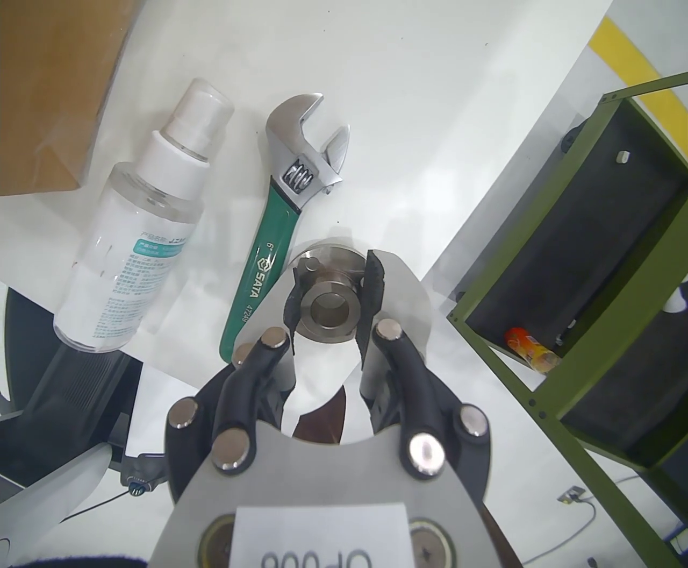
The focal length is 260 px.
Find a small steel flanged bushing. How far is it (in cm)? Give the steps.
Position in the image: (330, 271)
Edge pixels: (323, 342), (333, 244)
Size in the image = sqrt((333 - 323)**2 + (342 - 244)**2) = 99 px
Physical size ~ 4.9 cm
Distance from the camera = focal length * physical size / size in the image = 260 * 4.9 / 99 = 12.9 cm
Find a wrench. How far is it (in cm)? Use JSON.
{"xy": [302, 172], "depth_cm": 12.4}
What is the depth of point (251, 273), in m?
0.141
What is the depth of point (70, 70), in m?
0.095
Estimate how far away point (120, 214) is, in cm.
10.2
